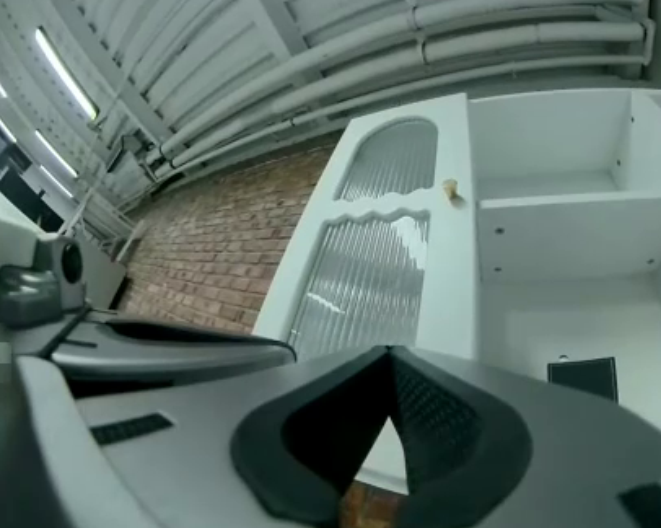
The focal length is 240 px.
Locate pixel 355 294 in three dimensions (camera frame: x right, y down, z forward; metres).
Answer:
(0.032, 0.039, 0.320)

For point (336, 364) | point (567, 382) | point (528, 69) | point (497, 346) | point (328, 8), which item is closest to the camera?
point (336, 364)

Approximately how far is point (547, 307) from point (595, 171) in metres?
0.41

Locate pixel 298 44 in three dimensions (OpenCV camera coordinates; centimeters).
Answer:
(-26.2, -125.0, 114.0)

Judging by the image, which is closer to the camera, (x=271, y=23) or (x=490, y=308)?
(x=490, y=308)

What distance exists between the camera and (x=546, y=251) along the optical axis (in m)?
0.30

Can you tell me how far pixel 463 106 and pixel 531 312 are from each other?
440 mm

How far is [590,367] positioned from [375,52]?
5.362ft

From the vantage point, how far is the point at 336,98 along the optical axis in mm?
1163

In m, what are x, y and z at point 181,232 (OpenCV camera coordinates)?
(-1.041, -0.193, 1.665)

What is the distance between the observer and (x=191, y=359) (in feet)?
0.30

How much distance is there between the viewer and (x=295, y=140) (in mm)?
1517

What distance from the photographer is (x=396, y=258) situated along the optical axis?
0.31 metres

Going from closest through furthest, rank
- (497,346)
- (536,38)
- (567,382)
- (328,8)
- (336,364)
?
(336,364)
(567,382)
(497,346)
(536,38)
(328,8)

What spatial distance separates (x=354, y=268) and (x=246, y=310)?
66.2 centimetres

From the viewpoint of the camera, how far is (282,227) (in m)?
1.04

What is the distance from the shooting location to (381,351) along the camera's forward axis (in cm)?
10.5

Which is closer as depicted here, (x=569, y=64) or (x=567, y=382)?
(x=567, y=382)

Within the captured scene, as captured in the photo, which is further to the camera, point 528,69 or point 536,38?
point 528,69

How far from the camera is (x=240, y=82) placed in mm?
1579

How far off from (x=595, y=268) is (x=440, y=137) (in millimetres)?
383

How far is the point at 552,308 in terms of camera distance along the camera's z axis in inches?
13.48

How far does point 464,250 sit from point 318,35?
1.61 metres
